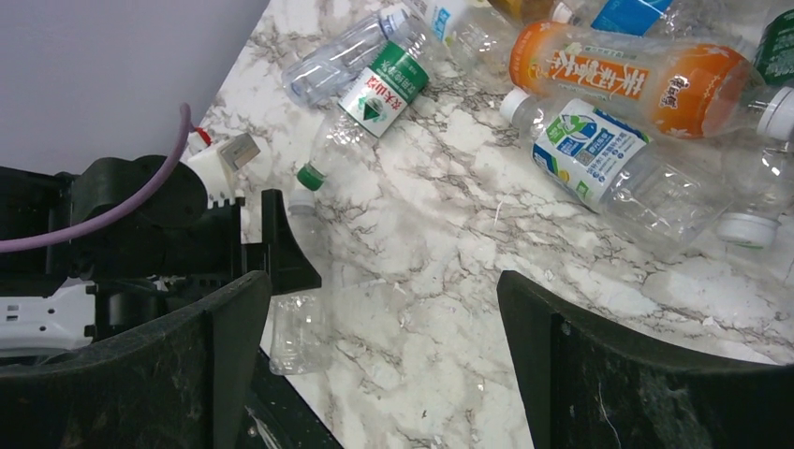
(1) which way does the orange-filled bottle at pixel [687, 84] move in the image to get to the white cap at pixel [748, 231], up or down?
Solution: Down.
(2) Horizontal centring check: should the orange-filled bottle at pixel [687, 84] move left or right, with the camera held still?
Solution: Left.
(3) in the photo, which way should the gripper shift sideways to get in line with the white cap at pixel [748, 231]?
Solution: Right.
